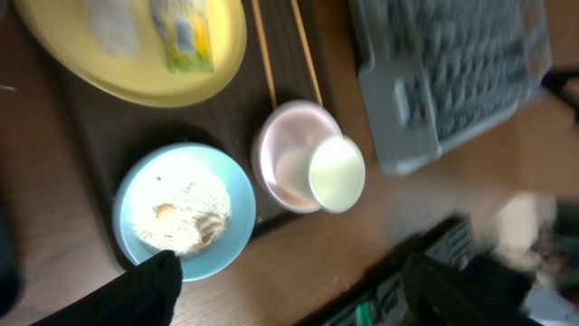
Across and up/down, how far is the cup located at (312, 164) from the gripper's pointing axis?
0.022 meters right / 0.064 meters down.

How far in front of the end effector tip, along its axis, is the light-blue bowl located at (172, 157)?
0.176 meters.

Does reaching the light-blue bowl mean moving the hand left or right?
Left.

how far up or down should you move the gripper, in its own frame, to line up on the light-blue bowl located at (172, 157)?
0.042 meters down.

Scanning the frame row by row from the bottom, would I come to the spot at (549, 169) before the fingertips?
Nope.

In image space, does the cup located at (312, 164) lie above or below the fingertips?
Above.

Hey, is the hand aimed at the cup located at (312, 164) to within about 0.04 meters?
Nope.

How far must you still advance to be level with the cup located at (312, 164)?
0.207 meters.

